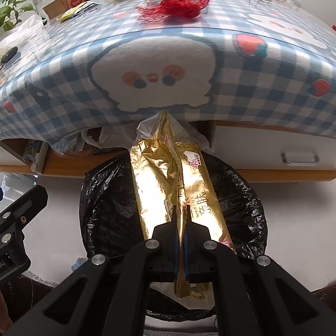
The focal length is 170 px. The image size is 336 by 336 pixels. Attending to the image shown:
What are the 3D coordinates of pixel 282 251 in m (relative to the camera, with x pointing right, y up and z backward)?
(0.362, -0.270, -0.406)

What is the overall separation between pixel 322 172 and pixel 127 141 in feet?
1.63

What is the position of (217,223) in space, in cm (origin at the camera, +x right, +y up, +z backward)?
(3.3, -3.8, -10.7)

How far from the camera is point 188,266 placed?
0.222 feet

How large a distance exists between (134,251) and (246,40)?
0.484ft

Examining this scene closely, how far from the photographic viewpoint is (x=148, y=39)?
0.310 feet

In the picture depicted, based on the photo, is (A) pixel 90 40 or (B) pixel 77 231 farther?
(B) pixel 77 231

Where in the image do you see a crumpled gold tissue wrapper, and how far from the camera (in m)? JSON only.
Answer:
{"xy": [175, 188], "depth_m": 0.130}

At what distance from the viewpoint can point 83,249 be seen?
475 millimetres

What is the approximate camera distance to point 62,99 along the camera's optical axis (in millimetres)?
141

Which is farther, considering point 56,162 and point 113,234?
point 56,162

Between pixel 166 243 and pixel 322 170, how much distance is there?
482 millimetres

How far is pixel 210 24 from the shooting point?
9.9 cm

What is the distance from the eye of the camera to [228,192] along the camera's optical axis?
0.27 meters

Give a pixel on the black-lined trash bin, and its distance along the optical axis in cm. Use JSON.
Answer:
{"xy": [103, 199], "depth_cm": 26.4}

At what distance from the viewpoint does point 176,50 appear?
0.321 feet

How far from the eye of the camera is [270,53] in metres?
0.09

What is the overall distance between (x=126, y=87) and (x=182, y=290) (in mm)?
160

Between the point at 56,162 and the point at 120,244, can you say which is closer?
the point at 120,244
